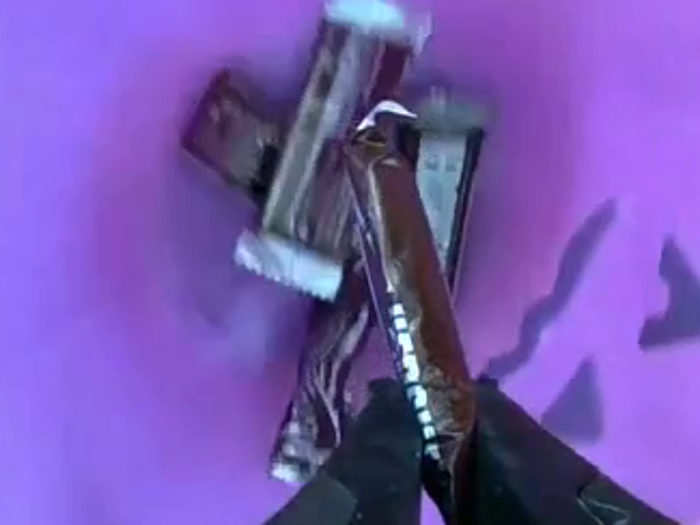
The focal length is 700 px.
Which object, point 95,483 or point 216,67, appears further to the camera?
point 216,67

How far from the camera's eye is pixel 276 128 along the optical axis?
8.57 inches

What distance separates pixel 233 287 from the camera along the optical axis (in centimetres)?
23.1

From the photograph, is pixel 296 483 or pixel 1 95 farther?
pixel 296 483

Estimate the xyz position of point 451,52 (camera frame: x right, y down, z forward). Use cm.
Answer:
(2.8, -5.8, 19.6)

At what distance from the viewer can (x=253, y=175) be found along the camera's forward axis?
8.49 inches

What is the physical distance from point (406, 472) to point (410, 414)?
18 mm

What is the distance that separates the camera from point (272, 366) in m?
0.230

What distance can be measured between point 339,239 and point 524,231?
5.4cm

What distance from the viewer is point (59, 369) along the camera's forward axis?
0.179m

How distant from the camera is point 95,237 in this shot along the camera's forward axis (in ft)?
0.658

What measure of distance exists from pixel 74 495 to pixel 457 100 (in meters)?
0.148

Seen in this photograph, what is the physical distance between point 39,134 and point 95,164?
0.096ft

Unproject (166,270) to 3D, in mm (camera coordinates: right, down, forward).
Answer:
(-58, 3, 223)

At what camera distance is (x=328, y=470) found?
2.97 inches

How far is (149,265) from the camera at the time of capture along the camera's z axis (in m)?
0.219

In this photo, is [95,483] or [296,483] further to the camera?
[296,483]
